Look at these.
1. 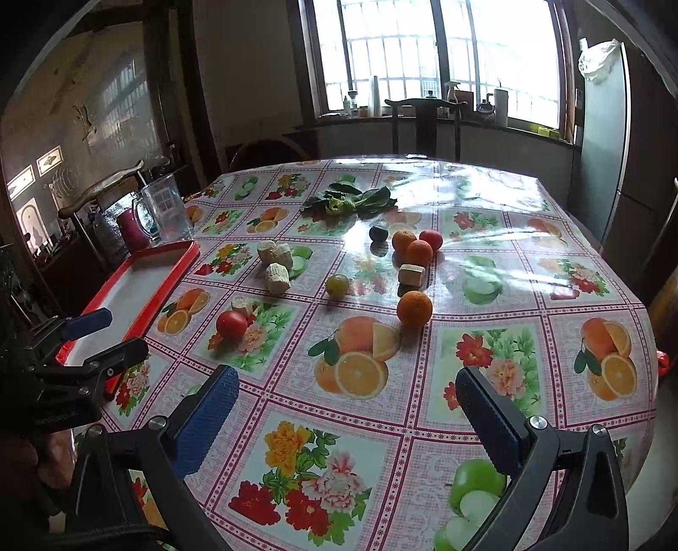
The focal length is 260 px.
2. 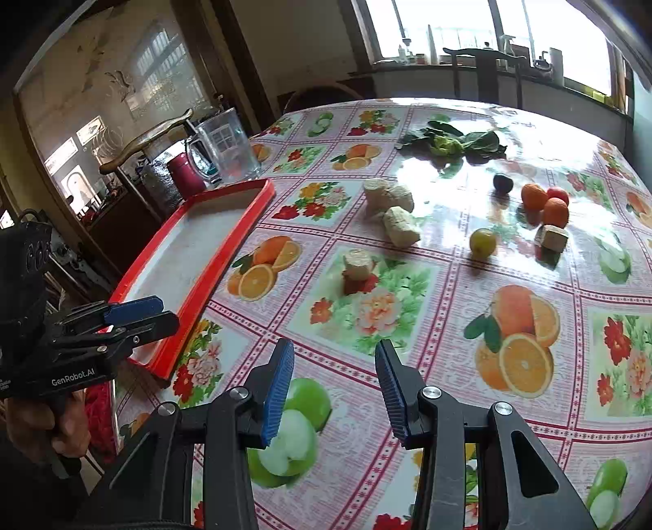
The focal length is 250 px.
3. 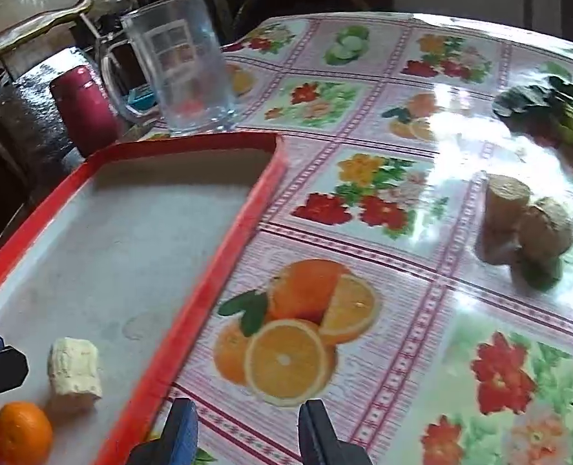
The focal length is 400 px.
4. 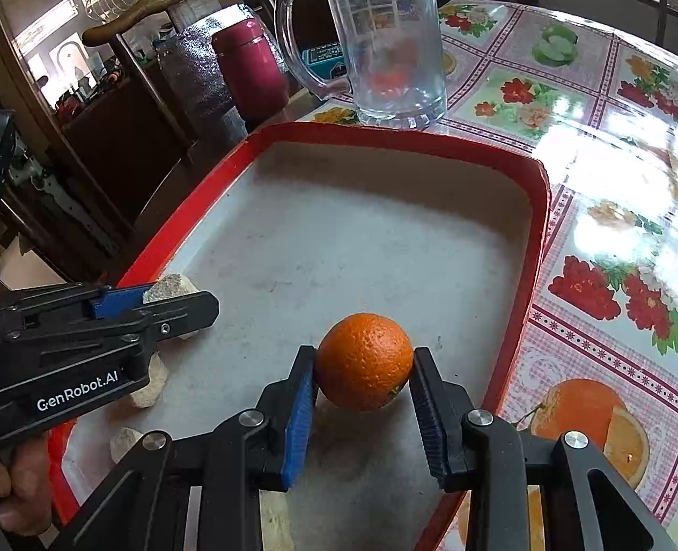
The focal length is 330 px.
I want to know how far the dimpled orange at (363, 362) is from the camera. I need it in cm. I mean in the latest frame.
Approximately 10.2 centimeters

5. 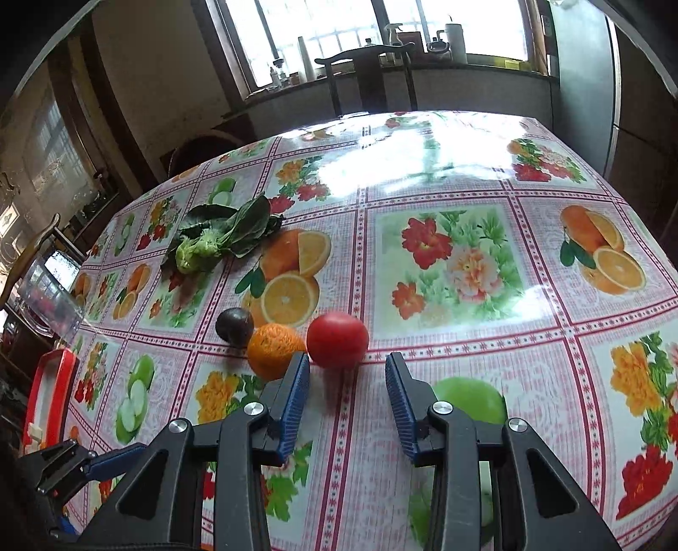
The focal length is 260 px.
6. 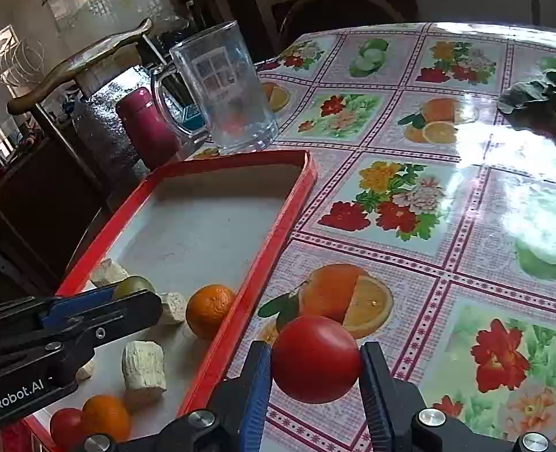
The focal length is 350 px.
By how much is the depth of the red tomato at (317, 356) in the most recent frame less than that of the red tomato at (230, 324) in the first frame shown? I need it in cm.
14.6 centimeters

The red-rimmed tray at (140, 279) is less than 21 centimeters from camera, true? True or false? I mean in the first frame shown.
False

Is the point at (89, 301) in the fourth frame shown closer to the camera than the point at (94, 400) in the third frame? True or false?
True

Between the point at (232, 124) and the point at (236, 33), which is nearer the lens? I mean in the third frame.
The point at (232, 124)

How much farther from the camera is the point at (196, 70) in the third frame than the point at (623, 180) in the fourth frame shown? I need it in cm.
19.8 centimeters

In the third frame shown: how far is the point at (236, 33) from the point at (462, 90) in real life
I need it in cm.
Approximately 173.7 centimeters

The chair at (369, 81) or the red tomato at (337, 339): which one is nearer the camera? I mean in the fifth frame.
The red tomato

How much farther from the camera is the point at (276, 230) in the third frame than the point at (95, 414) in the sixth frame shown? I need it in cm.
8.7 centimeters

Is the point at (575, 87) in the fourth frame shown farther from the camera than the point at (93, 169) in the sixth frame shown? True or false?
False

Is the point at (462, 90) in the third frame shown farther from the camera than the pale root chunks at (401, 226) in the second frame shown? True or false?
True

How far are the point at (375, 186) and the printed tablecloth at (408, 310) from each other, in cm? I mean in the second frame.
Approximately 14.6 centimeters

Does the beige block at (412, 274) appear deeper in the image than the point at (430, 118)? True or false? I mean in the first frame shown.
False

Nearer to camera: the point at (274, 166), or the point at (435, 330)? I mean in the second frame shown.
The point at (435, 330)

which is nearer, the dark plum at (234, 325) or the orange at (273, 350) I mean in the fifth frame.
The orange

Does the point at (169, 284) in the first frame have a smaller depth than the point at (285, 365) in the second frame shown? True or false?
False

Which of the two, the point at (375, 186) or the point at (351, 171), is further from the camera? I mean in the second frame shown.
The point at (351, 171)

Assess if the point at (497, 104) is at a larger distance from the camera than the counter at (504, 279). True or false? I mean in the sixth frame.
True

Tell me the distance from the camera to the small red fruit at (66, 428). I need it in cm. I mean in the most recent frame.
Approximately 18.1 centimeters

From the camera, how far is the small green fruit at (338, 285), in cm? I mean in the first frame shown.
Approximately 28.7 centimeters

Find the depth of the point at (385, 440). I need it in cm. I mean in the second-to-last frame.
Approximately 11.0 centimeters

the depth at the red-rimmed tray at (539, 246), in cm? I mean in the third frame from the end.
Approximately 12.2 centimeters

